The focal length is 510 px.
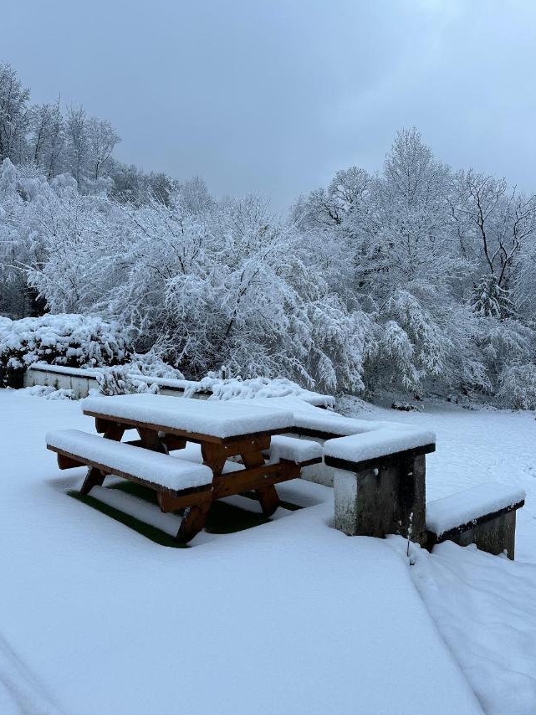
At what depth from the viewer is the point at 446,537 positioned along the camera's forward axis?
3237mm

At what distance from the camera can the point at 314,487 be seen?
12.9ft

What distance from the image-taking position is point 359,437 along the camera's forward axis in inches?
117

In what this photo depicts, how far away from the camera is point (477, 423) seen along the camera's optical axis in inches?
550

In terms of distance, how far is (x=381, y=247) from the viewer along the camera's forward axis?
62.4 feet

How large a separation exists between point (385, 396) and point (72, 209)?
12853mm

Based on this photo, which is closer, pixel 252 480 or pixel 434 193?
pixel 252 480

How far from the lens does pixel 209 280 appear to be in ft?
37.4

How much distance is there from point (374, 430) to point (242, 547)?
1.13 metres

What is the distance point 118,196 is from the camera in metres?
36.4

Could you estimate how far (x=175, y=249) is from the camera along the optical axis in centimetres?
1144

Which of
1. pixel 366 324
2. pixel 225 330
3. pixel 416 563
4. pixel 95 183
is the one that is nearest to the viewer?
pixel 416 563

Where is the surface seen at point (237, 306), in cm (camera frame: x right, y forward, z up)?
(-67, 1139, 112)

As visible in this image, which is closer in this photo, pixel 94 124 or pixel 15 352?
pixel 15 352

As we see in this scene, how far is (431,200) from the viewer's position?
65.2 feet

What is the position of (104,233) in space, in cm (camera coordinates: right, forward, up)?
(-404, 1270, 306)

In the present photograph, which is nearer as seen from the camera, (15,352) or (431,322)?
(15,352)

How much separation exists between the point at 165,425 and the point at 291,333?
1015 centimetres

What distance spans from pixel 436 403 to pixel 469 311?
12.1 feet

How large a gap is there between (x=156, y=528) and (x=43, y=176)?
2861 centimetres

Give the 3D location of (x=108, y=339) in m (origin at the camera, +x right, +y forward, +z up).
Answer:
(-3.17, 10.22, 0.36)

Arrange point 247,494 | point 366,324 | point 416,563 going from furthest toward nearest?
point 366,324, point 247,494, point 416,563

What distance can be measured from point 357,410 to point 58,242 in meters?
10.1
